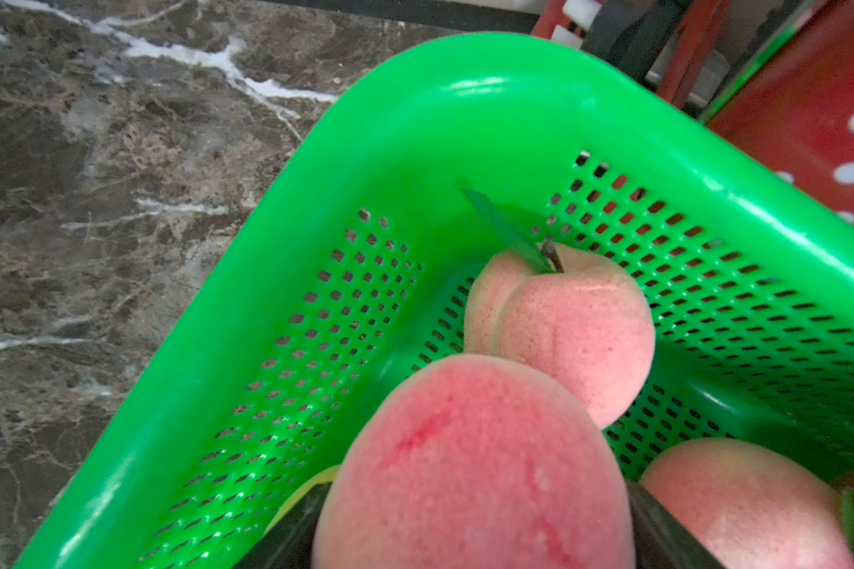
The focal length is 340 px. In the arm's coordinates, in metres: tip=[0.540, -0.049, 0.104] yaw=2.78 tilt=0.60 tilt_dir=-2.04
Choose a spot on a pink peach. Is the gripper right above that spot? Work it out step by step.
Pink peach: pixel (468, 475)
Spot straight below the gripper: (476, 499)
Offset right in the picture ≈ -0.004 m
Offset up in the picture ≈ 0.016 m
Picture right, in the arm's axes = (cos(yaw), sin(yaw)) = (cos(2.78), sin(2.78)) = (-0.935, 0.354)
Picture up, in the arm's axes = (-sin(yaw), cos(yaw)) = (-0.354, -0.935)
Move = offset right · picture right + offset up · picture up = -0.004 · (-0.935, 0.354) + 0.016 · (-0.354, -0.935) = (-0.002, -0.016) m
Goal = tip + move = (0.540, -0.049) + (-0.002, -0.016) = (0.538, -0.065) m
Length of the move = √((-0.002)² + (-0.016)²) = 0.016 m
Lined up (within 0.02 m)? 0.016 < 0.02, so yes
